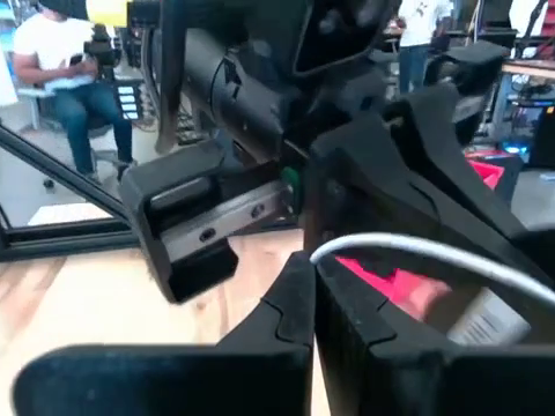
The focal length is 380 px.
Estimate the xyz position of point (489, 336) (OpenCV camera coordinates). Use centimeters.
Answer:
(6.1, 3.7, 10.7)

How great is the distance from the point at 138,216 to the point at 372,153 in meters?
0.075

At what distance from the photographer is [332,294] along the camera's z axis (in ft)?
0.257

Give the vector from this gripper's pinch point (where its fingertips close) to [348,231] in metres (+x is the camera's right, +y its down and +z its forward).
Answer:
(0.014, -0.010, 0.022)

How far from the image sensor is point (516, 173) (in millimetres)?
2074

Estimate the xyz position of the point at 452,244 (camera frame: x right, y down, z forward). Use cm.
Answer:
(5.2, 1.1, 11.2)

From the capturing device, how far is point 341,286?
8.1 cm

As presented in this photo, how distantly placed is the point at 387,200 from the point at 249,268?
0.392 meters

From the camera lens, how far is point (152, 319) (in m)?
0.413

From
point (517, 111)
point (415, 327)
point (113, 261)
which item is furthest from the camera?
point (517, 111)

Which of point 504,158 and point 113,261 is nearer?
point 113,261

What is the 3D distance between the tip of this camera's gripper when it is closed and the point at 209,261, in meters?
0.040

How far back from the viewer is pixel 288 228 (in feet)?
1.903

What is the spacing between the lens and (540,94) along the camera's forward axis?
2.832 metres

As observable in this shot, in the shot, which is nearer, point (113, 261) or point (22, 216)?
point (113, 261)

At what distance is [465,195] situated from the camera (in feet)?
0.383

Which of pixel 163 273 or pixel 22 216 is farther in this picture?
pixel 22 216

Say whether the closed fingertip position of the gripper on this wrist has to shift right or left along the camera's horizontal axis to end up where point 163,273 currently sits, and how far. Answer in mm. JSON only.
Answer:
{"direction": "left", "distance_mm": 47}

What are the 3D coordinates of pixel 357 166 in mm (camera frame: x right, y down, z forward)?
(25, -13, 118)

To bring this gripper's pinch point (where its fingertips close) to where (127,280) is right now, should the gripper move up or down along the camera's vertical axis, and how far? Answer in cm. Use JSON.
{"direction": "down", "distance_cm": 7.3}

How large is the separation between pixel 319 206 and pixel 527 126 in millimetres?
3292

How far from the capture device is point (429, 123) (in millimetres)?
124

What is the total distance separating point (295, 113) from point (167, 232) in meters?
0.058

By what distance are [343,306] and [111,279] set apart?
47.0 centimetres

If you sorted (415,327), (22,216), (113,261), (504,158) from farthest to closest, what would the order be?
(504,158) > (22,216) > (113,261) > (415,327)

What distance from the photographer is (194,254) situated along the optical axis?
125 mm

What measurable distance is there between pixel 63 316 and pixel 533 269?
1.492 feet
